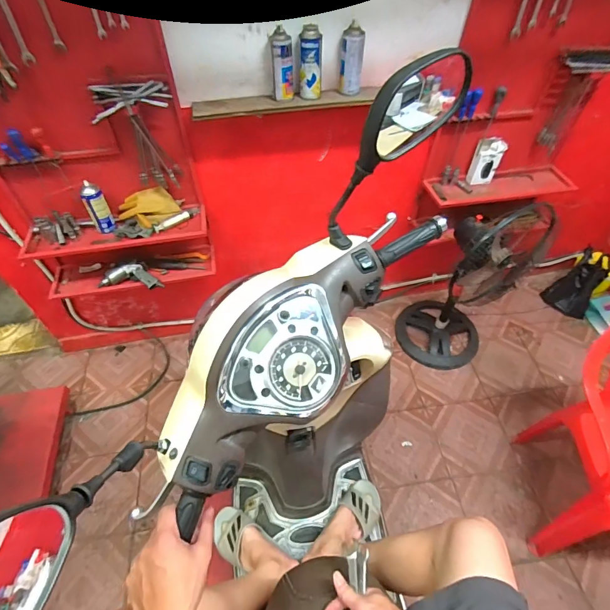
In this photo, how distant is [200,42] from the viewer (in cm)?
109.5

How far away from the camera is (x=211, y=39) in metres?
1.09

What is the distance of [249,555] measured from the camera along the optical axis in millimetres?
928

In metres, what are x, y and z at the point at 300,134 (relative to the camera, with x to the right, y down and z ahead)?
(-0.016, -0.590, 1.342)

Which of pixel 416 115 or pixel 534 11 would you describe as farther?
pixel 534 11

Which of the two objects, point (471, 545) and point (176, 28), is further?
point (176, 28)

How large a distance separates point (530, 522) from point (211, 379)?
4.786 feet

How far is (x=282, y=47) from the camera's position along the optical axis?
108.5 centimetres

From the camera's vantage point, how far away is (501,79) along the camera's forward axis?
4.464 feet

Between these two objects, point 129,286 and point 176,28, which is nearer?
point 176,28

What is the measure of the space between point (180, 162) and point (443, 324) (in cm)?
130.0

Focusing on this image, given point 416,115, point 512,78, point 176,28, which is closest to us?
point 416,115

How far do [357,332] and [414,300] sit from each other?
1.32 meters

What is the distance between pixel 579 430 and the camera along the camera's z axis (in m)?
1.22

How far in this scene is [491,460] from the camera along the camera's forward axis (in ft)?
5.03

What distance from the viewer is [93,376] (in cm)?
178.0

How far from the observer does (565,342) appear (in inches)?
76.01

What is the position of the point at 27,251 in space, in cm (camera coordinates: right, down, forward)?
(-93.0, -18.0, 130.2)

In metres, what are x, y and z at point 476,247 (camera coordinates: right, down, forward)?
(0.548, -0.183, 1.237)

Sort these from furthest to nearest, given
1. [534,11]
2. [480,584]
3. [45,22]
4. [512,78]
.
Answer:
[512,78], [534,11], [45,22], [480,584]

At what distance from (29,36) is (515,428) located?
2.07 meters

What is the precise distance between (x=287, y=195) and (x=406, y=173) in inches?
19.02

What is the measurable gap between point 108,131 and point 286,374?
1031mm
